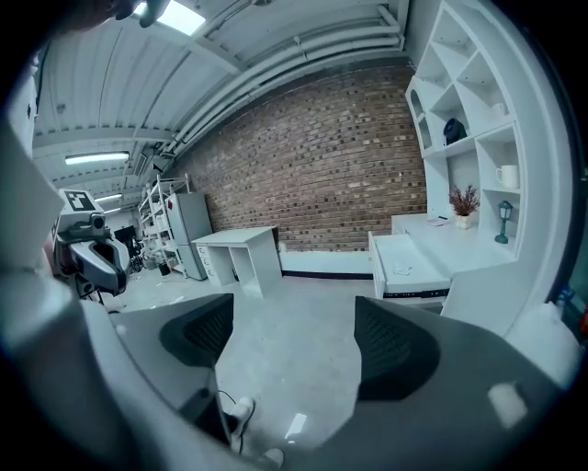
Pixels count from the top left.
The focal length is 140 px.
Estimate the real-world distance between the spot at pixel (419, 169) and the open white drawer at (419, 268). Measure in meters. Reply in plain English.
Just about 1.10 m.

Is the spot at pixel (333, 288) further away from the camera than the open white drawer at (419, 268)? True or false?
true

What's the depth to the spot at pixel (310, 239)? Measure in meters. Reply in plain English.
Somewhere near 1.71 m.

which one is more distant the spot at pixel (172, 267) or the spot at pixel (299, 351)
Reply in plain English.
The spot at pixel (172, 267), I'd say.

